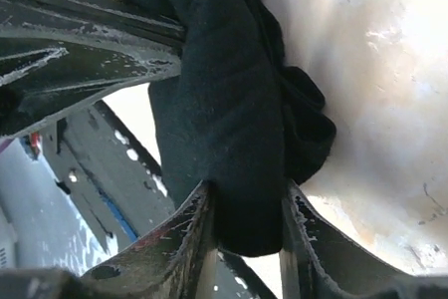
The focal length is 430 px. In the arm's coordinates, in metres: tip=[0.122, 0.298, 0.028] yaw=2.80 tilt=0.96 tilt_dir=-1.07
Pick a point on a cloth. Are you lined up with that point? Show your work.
Cloth: pixel (243, 130)
Where the gripper would land, going straight down: (293, 170)
Gap right in the image ~ 0.011 m, ignoring height (the point only appears left of the landing spot because of the viewpoint)
Gap up in the image ~ 0.025 m
Image right, in the arm's axes = (cos(yaw), sin(yaw)) = (cos(2.80), sin(2.80)) = (-0.942, 0.335)
Image up, in the arm's axes = (-sin(yaw), cos(yaw)) = (-0.335, -0.942)
Move = gap right * image right + gap up * image up = 0.011 * (-0.942, 0.335) + 0.025 * (-0.335, -0.942) = (-0.019, -0.020) m
Target = tip + move = (0.122, 0.298) + (-0.019, -0.020) = (0.103, 0.278) m
Length of the move = sqrt((-0.019)**2 + (-0.020)**2) = 0.028 m
Lined up (within 0.02 m)? 0.028 >= 0.02, so no
